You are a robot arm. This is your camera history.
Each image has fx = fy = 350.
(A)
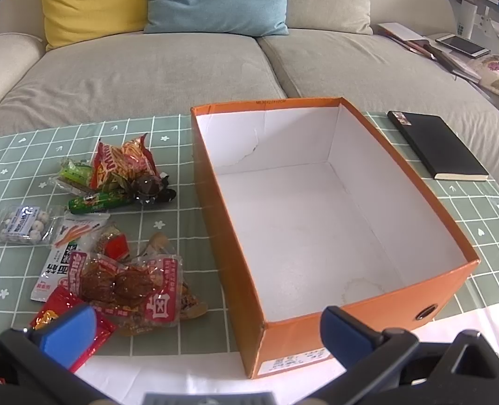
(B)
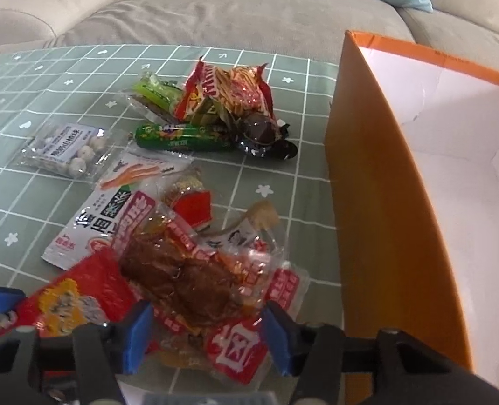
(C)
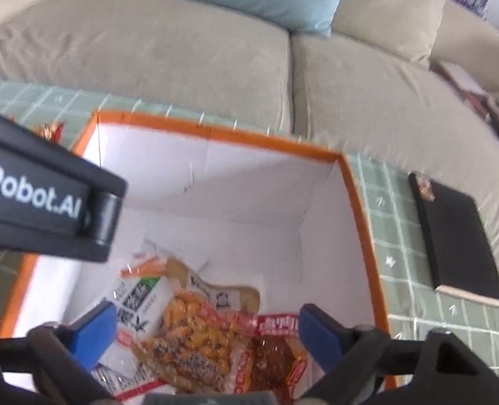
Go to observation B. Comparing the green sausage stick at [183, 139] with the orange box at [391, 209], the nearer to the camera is the orange box.
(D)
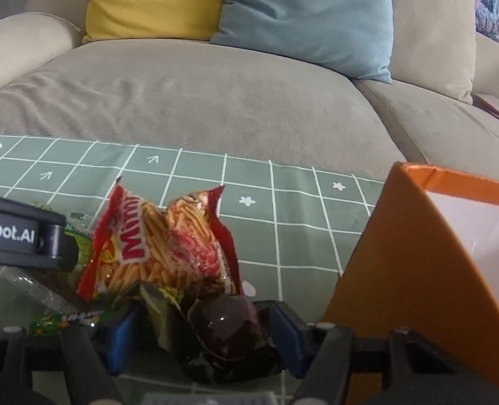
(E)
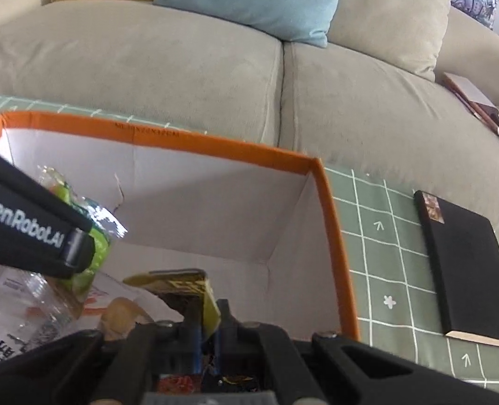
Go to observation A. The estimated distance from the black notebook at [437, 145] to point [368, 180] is 28 cm.
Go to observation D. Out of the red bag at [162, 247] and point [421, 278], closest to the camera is point [421, 278].
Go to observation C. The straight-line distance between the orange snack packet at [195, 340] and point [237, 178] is 15 cm.
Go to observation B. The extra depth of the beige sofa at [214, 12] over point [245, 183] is 29 cm.
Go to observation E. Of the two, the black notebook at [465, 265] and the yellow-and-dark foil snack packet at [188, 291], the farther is the black notebook.
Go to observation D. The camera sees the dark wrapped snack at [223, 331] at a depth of 16 cm.
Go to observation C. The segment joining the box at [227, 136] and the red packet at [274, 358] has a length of 19 cm.
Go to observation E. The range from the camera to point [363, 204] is 39 cm.
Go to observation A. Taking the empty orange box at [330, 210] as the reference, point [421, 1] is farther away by 75 cm.
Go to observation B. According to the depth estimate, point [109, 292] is 19 cm from the camera.
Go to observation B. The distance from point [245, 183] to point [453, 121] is 22 cm.
